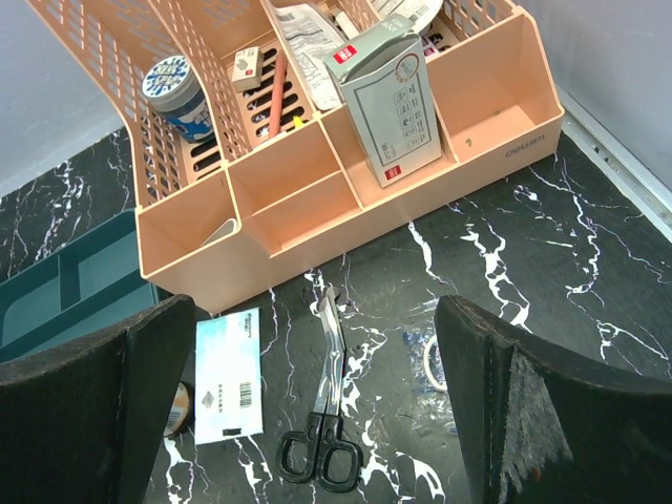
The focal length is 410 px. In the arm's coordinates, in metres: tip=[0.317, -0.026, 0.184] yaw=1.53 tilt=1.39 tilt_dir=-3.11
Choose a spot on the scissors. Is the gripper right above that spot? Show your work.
Scissors: pixel (322, 431)
Where the gripper would land: (405, 387)
Offset right in the picture ~ -0.061 m
Offset up in the picture ~ -0.027 m
Picture right, in the arm's axes = (cos(yaw), sin(yaw)) = (cos(1.53), sin(1.53)) = (0.041, 0.999)
Picture up, in the arm's axes = (-sin(yaw), cos(yaw)) = (-0.999, 0.041)
Move = offset right * picture right + offset up * picture up = -0.061 * (0.041, 0.999) + (-0.027) * (-0.999, 0.041) = (0.024, -0.062) m
Goal = tip + move = (0.317, -0.026) + (0.024, -0.062) = (0.341, -0.088) m
Length of the move = sqrt(0.024**2 + (-0.062)**2) = 0.066 m
Lined up (within 0.02 m)? 0.066 >= 0.02, so no
